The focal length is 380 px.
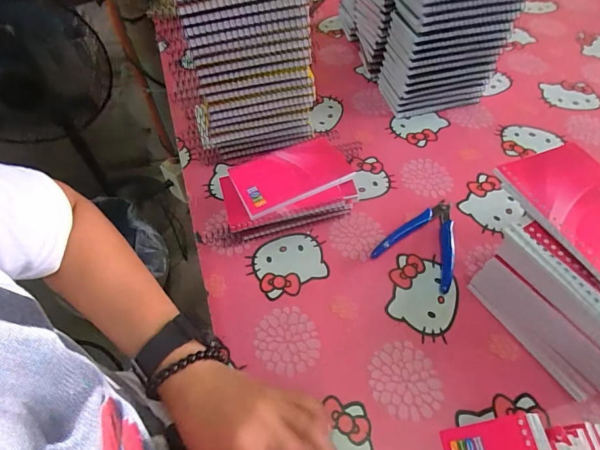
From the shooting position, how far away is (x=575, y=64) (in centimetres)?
61.9

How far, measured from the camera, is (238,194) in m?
0.427

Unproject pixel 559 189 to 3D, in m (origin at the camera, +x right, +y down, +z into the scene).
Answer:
(0.204, -0.028, 0.297)

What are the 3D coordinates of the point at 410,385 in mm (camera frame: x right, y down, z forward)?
(99, 145, 338)

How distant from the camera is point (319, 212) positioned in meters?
0.426

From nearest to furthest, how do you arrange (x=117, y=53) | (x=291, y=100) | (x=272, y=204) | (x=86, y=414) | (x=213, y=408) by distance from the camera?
(x=86, y=414)
(x=213, y=408)
(x=272, y=204)
(x=291, y=100)
(x=117, y=53)

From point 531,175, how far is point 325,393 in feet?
0.832

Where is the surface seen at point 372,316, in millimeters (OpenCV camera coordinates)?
(72, 92, 379)

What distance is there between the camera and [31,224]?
281 mm

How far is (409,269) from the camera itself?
1.342 ft

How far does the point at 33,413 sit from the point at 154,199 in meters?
1.483

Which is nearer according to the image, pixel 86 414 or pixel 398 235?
pixel 86 414

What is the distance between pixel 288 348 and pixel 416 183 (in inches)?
10.30

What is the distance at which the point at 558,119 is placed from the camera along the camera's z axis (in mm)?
537

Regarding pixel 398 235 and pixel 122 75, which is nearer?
pixel 398 235

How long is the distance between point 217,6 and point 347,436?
412 mm

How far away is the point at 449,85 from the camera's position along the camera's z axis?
53.6 centimetres

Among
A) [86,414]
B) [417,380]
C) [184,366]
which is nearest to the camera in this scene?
[86,414]

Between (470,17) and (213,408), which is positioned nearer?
(213,408)

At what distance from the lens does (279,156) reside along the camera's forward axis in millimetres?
462

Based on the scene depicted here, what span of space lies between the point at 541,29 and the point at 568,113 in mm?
248

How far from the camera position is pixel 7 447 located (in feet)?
0.548

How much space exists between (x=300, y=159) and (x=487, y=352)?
0.284m
